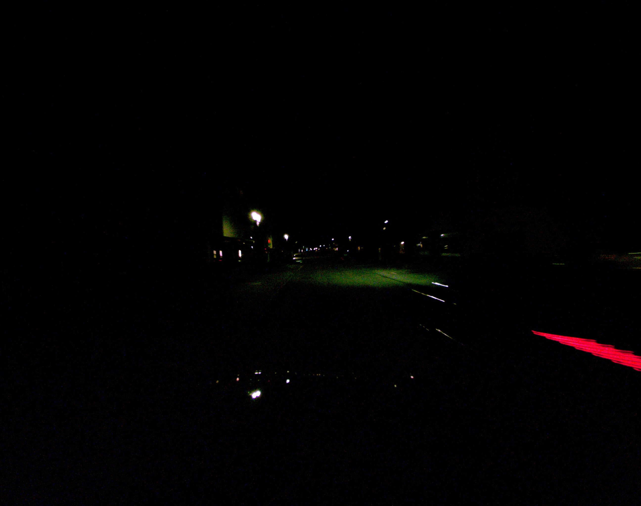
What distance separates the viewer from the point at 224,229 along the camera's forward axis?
57.3 feet

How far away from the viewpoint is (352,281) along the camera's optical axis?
12.6 metres

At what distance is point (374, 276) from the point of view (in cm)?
1472

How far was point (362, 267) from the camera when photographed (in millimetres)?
21289

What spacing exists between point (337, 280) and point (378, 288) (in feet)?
12.4

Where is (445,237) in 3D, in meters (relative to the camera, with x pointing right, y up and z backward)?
(11.88, 1.70, -21.59)

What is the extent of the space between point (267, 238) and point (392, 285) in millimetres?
25990

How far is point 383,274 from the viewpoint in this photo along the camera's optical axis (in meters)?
15.3

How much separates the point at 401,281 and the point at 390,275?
237cm

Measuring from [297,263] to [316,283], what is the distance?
20997 millimetres

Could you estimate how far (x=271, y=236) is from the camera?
36.5 m

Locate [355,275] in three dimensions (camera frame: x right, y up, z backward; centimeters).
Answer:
(238, -139, -1587)

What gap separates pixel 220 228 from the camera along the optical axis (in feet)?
57.1

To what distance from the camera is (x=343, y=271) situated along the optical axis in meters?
18.3

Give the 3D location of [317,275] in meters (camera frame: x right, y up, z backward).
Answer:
(-0.31, -1.45, -16.04)

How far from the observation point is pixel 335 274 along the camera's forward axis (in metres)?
16.7

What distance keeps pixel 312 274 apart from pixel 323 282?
388 centimetres
